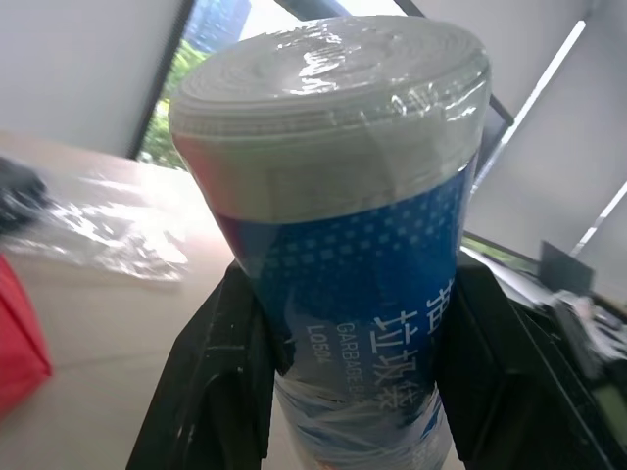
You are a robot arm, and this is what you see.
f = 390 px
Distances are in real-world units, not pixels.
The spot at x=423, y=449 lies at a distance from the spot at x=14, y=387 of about 21 centimetres.
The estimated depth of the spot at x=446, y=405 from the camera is 7 centimetres.
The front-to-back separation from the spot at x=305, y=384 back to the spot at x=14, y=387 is 12 centimetres.
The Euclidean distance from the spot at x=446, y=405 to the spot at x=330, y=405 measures 2 centimetres.
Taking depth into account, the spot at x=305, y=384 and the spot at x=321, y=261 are 3 centimetres apart.
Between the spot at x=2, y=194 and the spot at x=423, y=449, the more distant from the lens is the spot at x=2, y=194.
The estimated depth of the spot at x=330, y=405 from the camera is 8 centimetres.
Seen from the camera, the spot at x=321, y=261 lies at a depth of 6 centimetres.
